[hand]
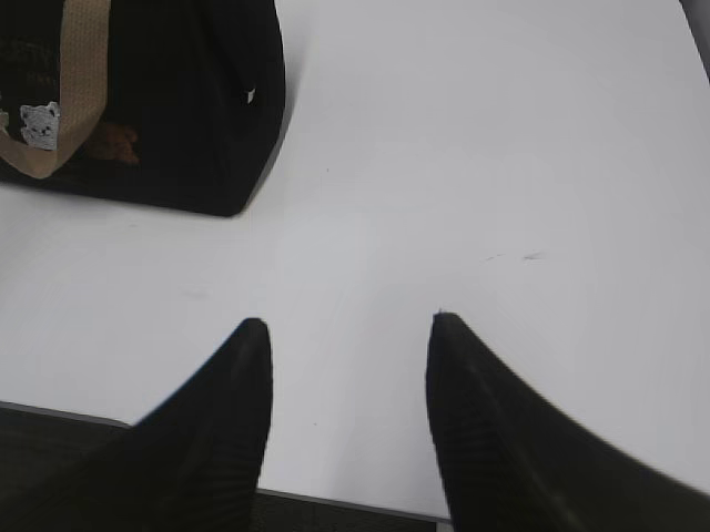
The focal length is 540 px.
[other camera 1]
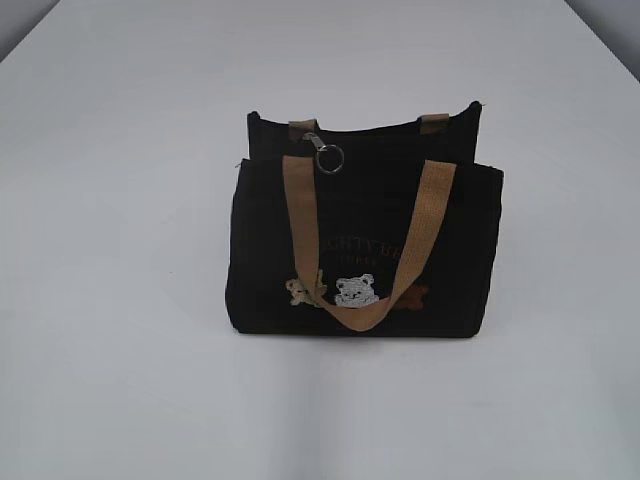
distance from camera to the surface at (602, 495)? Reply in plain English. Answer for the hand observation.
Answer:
The camera is 6.1 cm from the surface at (602, 495).
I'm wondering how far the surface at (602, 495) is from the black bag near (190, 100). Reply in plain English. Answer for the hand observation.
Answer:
The distance is about 33.6 cm.
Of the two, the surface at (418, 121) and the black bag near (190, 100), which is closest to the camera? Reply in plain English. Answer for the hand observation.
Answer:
It's the black bag near (190, 100).
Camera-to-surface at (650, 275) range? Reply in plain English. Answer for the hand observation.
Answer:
Around 39.0 cm.
